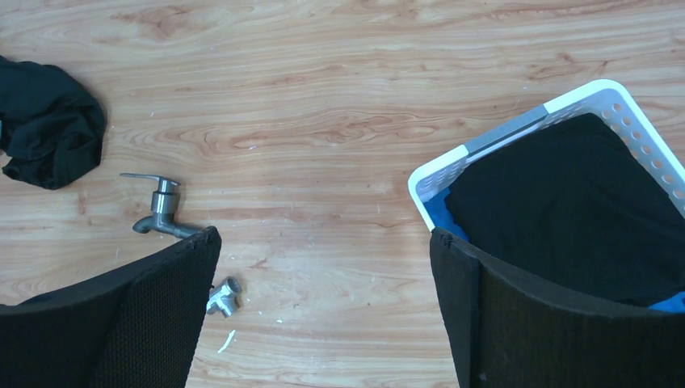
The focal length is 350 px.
Prompt: Depth reading at point 237,27, in cm? Round it.
Response: ~48 centimetres

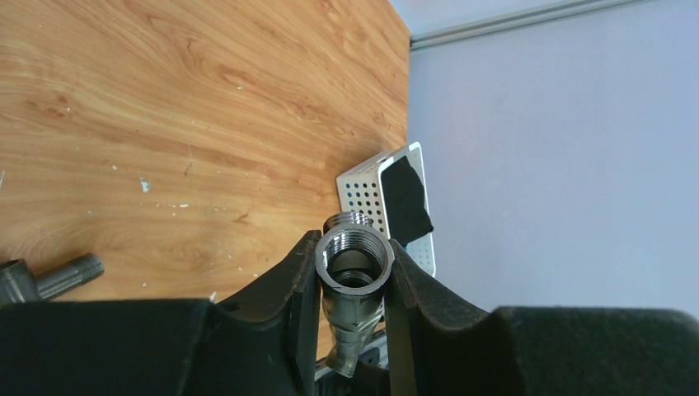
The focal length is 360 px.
Prompt: Depth reading at point 551,223, in cm? Round it.
Response: ~77 centimetres

